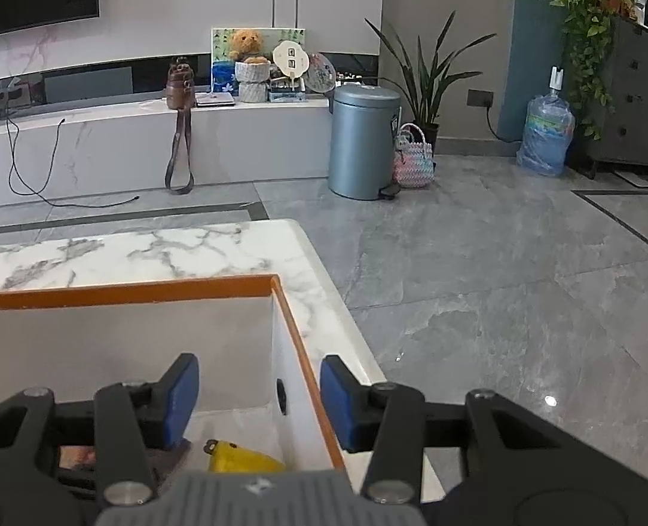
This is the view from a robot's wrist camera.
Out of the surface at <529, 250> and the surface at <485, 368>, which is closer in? The surface at <485, 368>
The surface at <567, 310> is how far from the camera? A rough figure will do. 1.2 metres
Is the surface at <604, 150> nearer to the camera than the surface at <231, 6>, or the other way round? The surface at <231, 6>
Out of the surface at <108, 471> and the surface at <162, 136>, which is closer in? The surface at <108, 471>
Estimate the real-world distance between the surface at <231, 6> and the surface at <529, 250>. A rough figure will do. 1.5 metres
